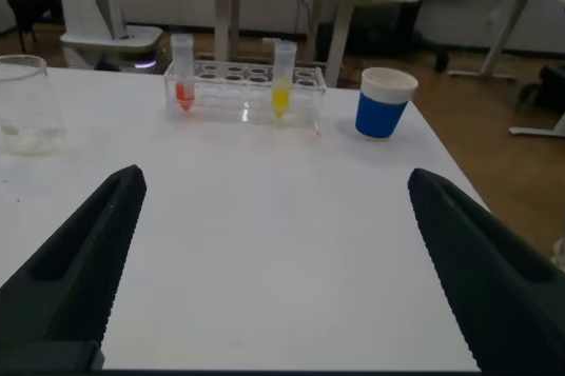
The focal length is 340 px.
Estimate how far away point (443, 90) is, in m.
2.53
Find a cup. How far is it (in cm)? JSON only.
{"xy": [388, 84], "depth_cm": 50.2}
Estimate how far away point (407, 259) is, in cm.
35.8
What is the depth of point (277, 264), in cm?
34.5
